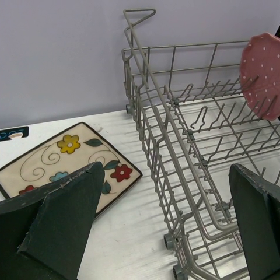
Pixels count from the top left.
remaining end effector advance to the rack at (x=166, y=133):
12.7 centimetres.
